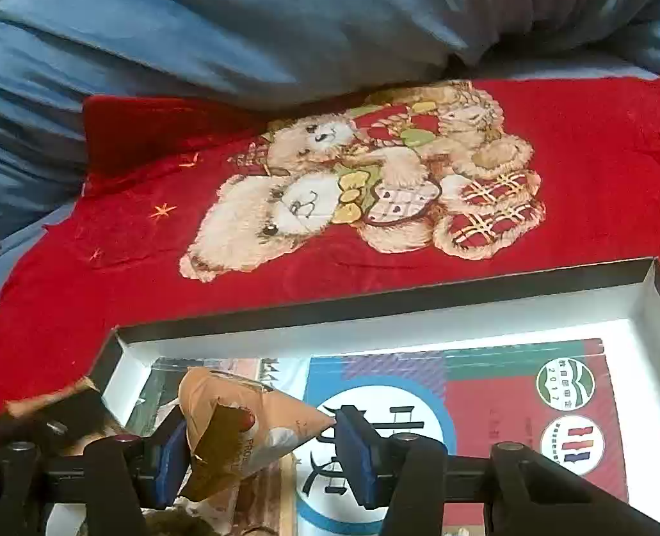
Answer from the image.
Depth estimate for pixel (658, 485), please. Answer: Roughly 15.2 cm from the viewpoint.
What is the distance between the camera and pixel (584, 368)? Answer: It's 20.5 cm away.
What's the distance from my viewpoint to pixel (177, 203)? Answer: About 44.4 cm.
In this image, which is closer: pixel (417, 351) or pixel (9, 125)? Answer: Pixel (417, 351) is the nearer one.
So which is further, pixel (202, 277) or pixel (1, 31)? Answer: It would be pixel (1, 31).
